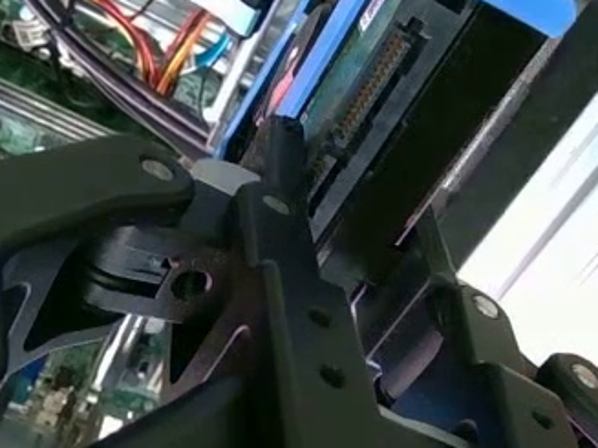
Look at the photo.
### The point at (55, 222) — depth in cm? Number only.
8.9

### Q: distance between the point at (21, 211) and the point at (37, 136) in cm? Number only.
34.0

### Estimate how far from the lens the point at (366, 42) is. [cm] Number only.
13.6

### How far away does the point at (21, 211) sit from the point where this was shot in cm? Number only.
8.7

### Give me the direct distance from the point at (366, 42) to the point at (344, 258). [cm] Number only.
4.1

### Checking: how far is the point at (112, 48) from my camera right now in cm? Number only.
36.6

